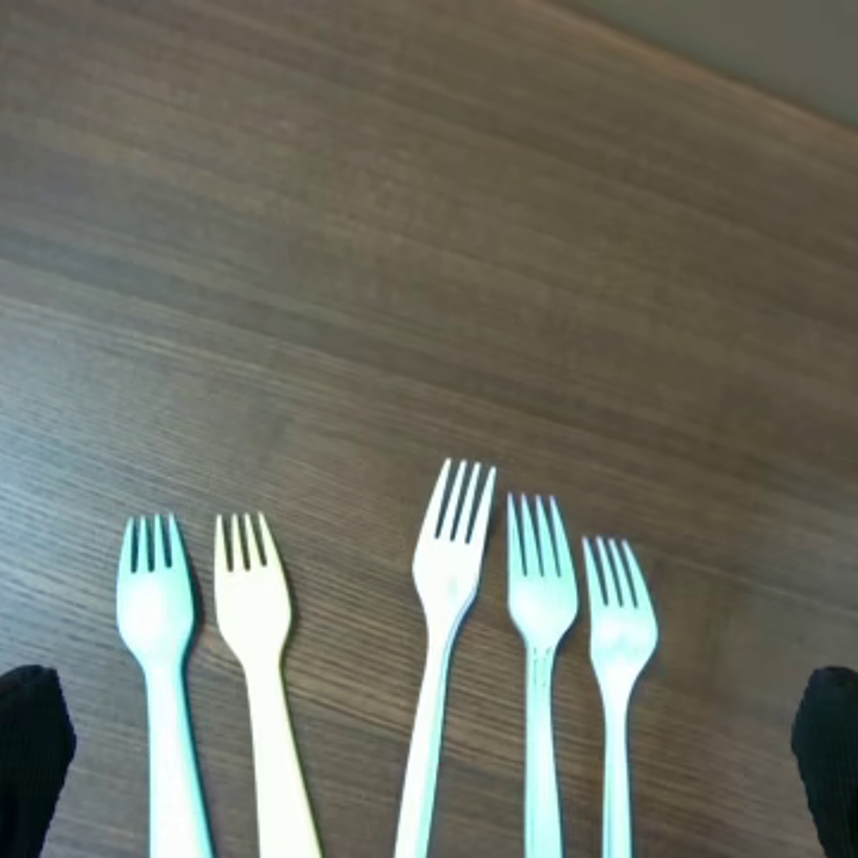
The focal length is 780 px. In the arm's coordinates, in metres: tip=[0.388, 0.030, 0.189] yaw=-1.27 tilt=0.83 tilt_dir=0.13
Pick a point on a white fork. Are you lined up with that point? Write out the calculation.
White fork: at (451, 544)
Where the gripper would land if lowered straight down: (330, 714)
Offset right in the image ≈ 0.043 m
Offset up in the image ≈ 0.064 m
Image right, in the arm's axes = (cos(yaw), sin(yaw)) = (cos(-1.27), sin(-1.27)) = (0.296, -0.955)
Image up, in the arm's axes = (-sin(yaw), cos(yaw)) = (0.955, 0.296)
Move = offset right × image right + offset up × image up = 0.043 × (0.296, -0.955) + 0.064 × (0.955, 0.296) = (0.074, -0.022) m
Target = tip + move = (0.388, 0.030) + (0.074, -0.022) = (0.462, 0.008) m
Distance to move = √(0.074² + (-0.022)²) = 0.077 m
Lined up (within 0.02 m)? 0.077 ≥ 0.02, so no
